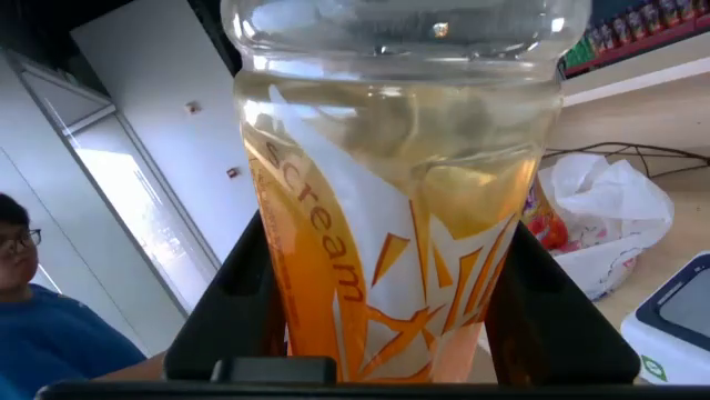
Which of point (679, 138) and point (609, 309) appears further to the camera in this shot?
point (679, 138)

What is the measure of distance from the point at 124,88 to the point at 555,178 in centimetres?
363.6

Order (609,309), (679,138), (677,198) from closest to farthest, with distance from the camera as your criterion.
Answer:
1. (609,309)
2. (677,198)
3. (679,138)

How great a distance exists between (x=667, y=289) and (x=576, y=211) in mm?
201

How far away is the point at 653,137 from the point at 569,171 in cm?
30.9

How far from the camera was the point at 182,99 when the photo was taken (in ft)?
10.50

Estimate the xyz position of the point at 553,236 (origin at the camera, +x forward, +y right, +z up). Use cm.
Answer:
(57.4, 31.0, -5.3)

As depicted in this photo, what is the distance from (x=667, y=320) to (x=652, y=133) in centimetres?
54.1

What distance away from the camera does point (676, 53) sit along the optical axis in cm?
52.7

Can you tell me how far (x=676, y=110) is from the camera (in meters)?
0.62

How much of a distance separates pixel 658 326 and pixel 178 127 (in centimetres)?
357.9

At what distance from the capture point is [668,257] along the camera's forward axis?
0.44 meters

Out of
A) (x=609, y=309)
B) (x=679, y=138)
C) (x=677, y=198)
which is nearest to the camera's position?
(x=609, y=309)

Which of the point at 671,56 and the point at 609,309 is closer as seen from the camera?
the point at 609,309

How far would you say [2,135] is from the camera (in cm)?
193.2

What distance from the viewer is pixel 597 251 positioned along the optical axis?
431 mm

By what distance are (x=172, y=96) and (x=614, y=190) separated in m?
3.48

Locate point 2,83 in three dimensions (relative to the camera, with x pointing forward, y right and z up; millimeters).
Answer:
(1917, -1881, 634)

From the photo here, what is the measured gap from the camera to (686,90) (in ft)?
1.94

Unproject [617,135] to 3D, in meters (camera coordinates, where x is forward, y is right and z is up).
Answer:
(0.749, 0.539, 0.140)

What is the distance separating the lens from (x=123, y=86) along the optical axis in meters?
3.15

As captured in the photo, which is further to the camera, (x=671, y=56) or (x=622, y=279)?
(x=671, y=56)

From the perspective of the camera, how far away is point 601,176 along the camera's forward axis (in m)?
0.48
